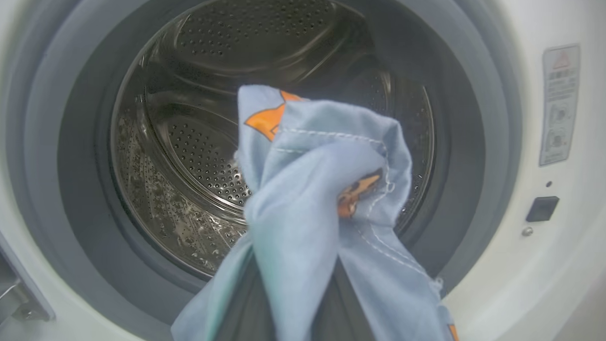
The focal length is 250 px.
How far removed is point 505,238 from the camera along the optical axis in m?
0.200

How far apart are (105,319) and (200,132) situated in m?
0.380

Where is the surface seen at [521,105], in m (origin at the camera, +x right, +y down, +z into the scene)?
(0.141, -0.042, 0.155)

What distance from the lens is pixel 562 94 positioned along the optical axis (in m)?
0.154

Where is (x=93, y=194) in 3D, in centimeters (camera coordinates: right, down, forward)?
(-14.9, 1.7, 16.9)

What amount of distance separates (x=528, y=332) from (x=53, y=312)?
0.441 metres

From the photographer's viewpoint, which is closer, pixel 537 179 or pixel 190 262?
pixel 537 179

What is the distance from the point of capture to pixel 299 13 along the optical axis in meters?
0.440

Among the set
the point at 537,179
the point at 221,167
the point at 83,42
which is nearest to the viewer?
the point at 83,42

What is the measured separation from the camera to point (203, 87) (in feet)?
1.530

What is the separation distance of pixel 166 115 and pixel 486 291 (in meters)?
0.561

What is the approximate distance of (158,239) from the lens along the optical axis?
0.849ft

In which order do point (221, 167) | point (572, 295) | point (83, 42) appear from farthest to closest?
point (221, 167)
point (572, 295)
point (83, 42)

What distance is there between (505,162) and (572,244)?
115mm

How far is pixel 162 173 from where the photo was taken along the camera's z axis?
1.557 ft

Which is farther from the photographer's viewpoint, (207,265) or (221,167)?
(221,167)

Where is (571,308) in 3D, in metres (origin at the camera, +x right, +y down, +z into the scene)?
(0.272, 0.140, 0.224)

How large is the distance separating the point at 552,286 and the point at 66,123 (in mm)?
387

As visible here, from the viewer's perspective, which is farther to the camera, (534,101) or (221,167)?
(221,167)

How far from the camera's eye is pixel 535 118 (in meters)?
0.159

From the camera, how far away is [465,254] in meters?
0.198

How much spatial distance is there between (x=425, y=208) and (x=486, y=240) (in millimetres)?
70

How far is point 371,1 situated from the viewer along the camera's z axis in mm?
131
